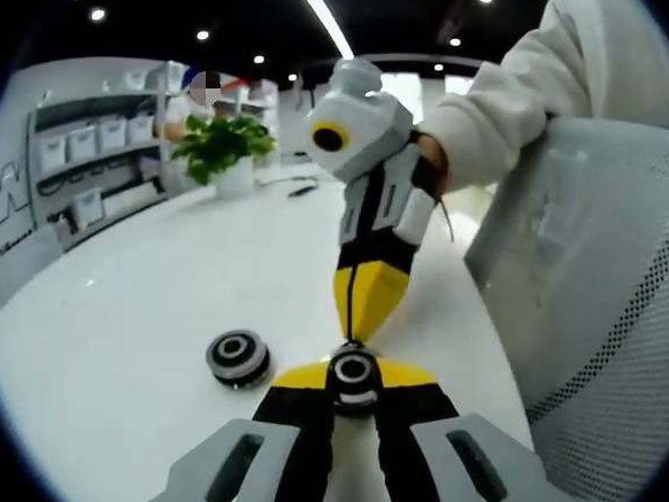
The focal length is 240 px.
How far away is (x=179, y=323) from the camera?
0.191 metres

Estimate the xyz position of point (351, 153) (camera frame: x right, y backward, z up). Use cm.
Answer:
(1.2, -16.8, 7.1)

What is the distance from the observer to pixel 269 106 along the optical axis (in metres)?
3.999

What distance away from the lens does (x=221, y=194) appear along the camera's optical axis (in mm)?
757

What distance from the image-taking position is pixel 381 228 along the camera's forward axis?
14.5cm

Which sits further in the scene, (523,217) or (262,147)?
(262,147)

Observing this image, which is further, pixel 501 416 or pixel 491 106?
pixel 491 106

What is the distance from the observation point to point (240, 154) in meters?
0.694

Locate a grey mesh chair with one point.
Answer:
(620, 290)

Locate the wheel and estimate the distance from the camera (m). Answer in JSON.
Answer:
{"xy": [352, 376], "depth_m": 0.123}

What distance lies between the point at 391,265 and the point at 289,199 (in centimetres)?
52.6

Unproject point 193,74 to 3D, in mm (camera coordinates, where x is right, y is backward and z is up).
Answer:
(-2048, -2352, 2482)

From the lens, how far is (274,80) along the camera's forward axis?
410.5cm

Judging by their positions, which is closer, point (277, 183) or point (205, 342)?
point (205, 342)

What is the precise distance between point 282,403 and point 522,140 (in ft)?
0.945

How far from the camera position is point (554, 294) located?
0.474 ft

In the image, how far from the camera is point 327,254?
0.302 meters

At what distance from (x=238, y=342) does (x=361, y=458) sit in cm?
10.3

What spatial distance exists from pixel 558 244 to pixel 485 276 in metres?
0.103
